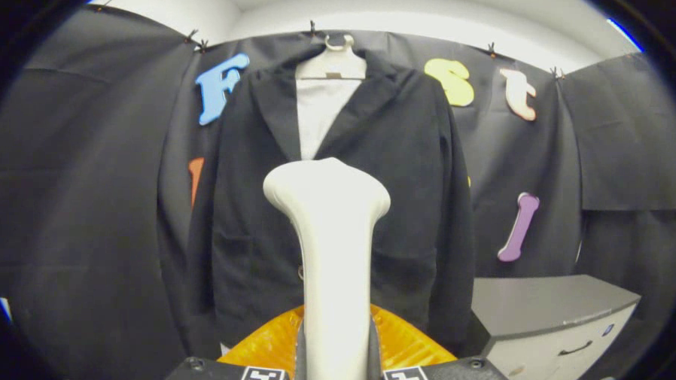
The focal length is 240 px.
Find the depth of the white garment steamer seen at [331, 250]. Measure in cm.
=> approx. 12.0 centimeters
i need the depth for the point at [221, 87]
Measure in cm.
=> approx. 82.3 centimeters
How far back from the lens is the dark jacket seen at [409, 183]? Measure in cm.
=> approx. 34.0 centimeters
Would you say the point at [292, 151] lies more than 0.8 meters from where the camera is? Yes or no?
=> no
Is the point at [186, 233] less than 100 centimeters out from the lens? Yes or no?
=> yes
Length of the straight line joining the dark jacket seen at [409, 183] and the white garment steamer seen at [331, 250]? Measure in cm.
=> approx. 24.9 centimeters
